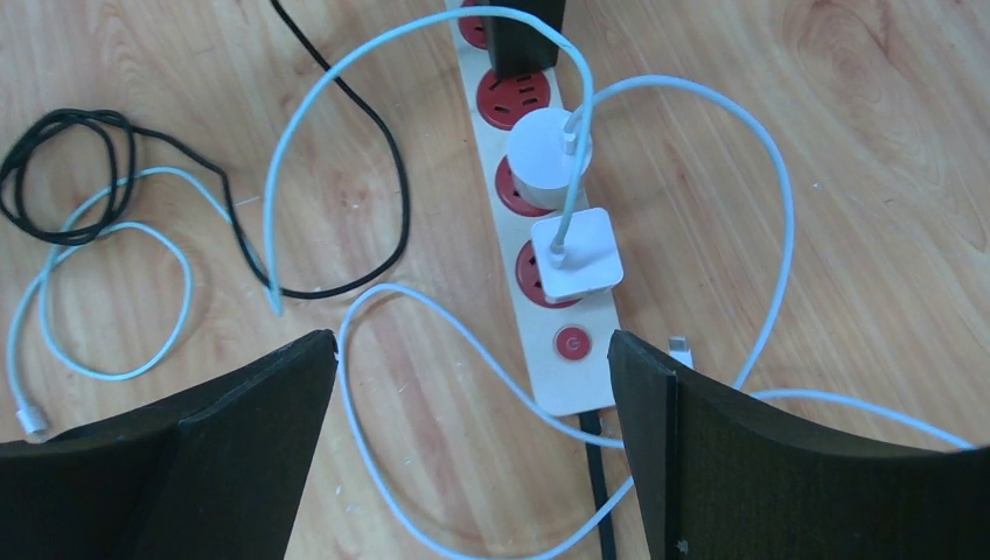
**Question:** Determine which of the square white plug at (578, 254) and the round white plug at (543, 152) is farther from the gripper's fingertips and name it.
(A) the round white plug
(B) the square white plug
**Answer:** A

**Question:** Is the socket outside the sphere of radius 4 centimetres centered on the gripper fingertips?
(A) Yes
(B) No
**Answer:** A

